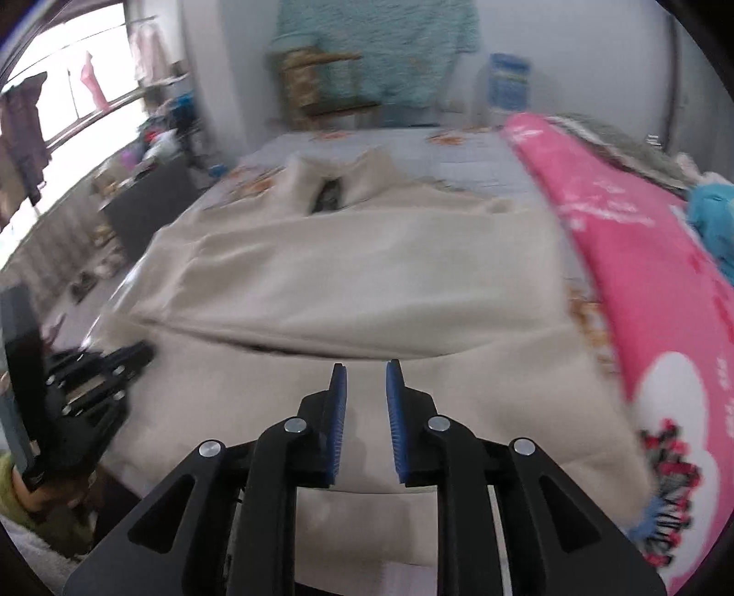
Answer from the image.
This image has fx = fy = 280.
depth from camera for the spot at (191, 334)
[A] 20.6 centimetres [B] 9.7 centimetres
[A] 20.6 centimetres

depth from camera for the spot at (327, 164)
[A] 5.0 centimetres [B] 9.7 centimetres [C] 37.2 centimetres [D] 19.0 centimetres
[C] 37.2 centimetres

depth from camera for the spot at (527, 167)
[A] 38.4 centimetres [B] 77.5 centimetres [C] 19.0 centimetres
[A] 38.4 centimetres

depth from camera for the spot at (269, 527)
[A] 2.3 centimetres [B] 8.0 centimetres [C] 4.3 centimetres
[C] 4.3 centimetres

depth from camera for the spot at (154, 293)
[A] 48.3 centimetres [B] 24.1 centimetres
[B] 24.1 centimetres

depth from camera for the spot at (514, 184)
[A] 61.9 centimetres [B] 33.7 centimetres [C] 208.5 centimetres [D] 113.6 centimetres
[B] 33.7 centimetres

